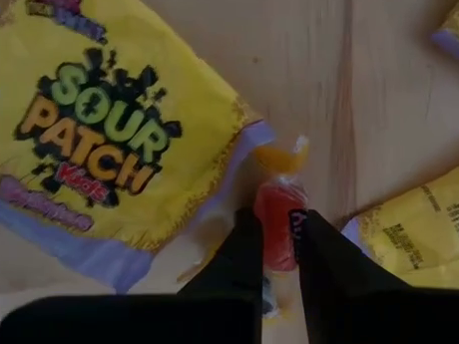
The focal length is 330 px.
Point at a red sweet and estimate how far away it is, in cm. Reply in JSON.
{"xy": [281, 198], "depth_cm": 10.1}
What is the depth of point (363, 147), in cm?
10.6
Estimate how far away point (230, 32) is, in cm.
8.7
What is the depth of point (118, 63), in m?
0.078
